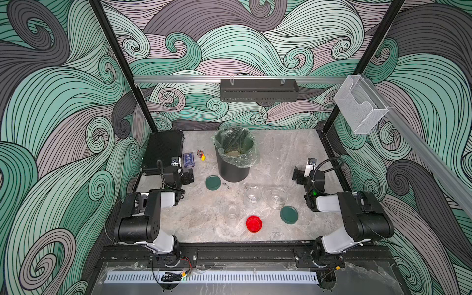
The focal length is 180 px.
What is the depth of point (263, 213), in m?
0.879
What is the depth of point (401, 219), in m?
0.724
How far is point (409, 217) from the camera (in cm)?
69.0
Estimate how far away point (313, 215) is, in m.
0.868
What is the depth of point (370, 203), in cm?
49.1
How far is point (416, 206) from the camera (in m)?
0.664
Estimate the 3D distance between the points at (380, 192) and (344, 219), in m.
0.486
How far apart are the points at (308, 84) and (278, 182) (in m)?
0.581
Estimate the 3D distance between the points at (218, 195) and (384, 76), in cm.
95.7
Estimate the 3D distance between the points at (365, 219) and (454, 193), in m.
0.322
